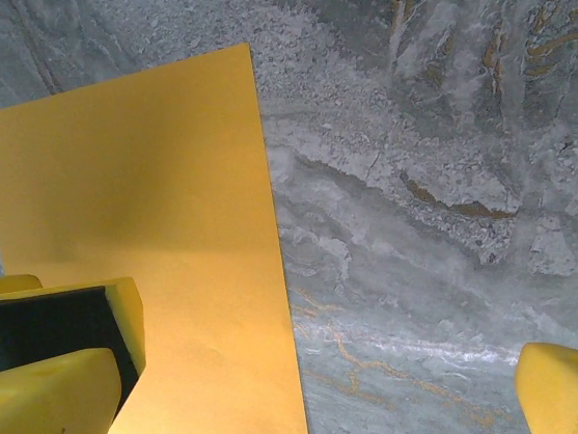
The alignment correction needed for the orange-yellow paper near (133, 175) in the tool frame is 8.7 centimeters left and 0.5 centimeters up.
